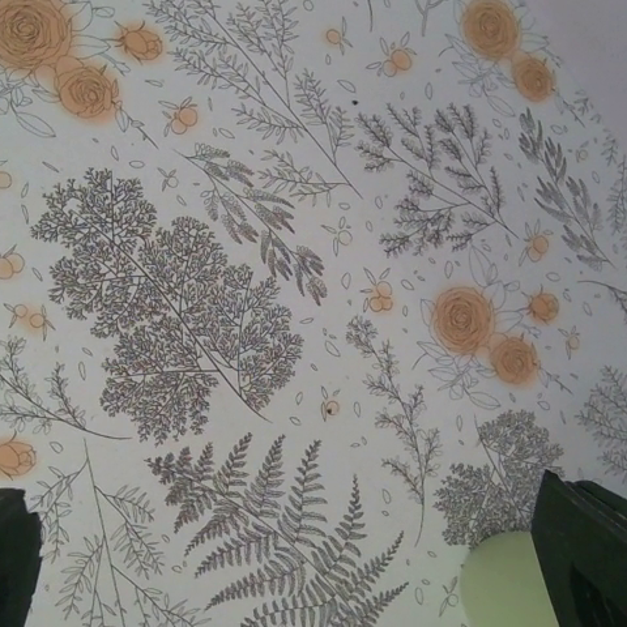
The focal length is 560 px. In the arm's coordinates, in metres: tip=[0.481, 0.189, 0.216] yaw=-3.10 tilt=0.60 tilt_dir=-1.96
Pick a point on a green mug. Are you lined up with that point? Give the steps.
Green mug: pixel (508, 581)
Going straight down, the gripper lands at: (196, 421)
Offset right in the image: about 0.150 m
Offset up in the image: about -0.078 m
Image right, in the arm's axes = (cos(yaw), sin(yaw)) = (cos(-3.10), sin(-3.10)) = (-0.999, -0.042)
Image up, in the arm's axes = (-sin(yaw), cos(yaw)) = (0.042, -0.999)
Move = offset right * image right + offset up * image up = 0.150 * (-0.999, -0.042) + (-0.078) * (0.042, -0.999) = (-0.153, 0.072) m
Target = tip + move = (0.481, 0.189) + (-0.153, 0.072) = (0.328, 0.261) m
Length of the move = sqrt((-0.153)^2 + 0.072^2) = 0.169 m
Lined up (within 0.02 m)? 0.169 >= 0.02, so no
